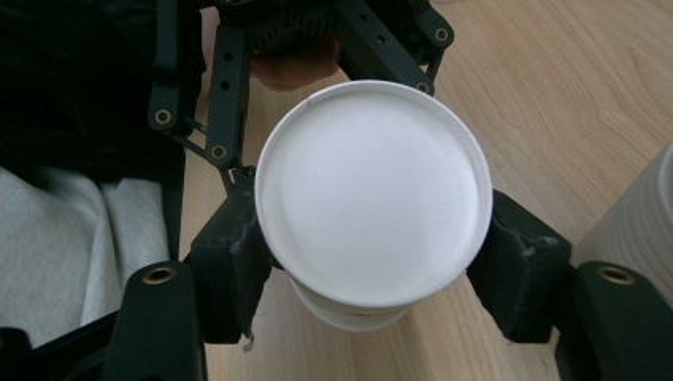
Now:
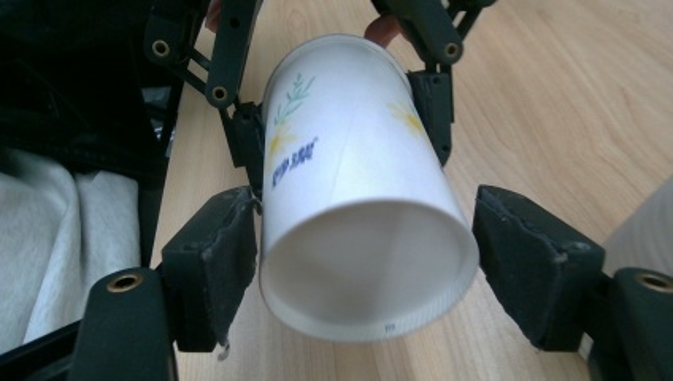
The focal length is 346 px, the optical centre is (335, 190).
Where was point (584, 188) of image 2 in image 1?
[590, 159]
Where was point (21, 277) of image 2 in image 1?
[68, 284]
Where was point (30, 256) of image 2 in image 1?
[73, 265]
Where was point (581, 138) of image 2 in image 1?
[587, 108]
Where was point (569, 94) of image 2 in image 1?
[573, 61]
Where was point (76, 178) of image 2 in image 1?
[102, 188]
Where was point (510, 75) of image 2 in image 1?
[512, 47]
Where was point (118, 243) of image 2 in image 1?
[148, 248]
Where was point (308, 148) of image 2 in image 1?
moved
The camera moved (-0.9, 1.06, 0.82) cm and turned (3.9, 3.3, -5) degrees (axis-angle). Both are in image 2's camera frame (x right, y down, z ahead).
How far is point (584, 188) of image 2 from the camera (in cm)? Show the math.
In image 1: (590, 159)
Lens distortion: small
Corrected for the turn = (590, 159) rotated by (-3.9, -3.3, 5) degrees = (561, 204)
Parallax in x = 561 - 584 = -23 px
Pixels from centre = 561 - 335 = 226 px
Depth = (focal length * move right - pixels from centre * move ahead) / parallax = (346 * (-0.9) - 226 * 0.82) / (-23) = (-311.4 - 185.32) / (-23) = -496.72 / (-23) = 21.6 cm
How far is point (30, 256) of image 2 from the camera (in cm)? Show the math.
In image 1: (73, 265)
Lens distortion: small
Corrected for the turn = (73, 265) rotated by (-3.9, -3.3, 5) degrees = (29, 269)
Parallax in y = 269 - 256 = 13 px
Pixels from centre = 269 - 190 = 79 px
Depth = (focal length * move down - pixels from centre * move ahead) / parallax = (346 * 1.06 - 79 * 0.82) / 13 = (366.76 - 64.78) / 13 = 301.98 / 13 = 23.2 cm
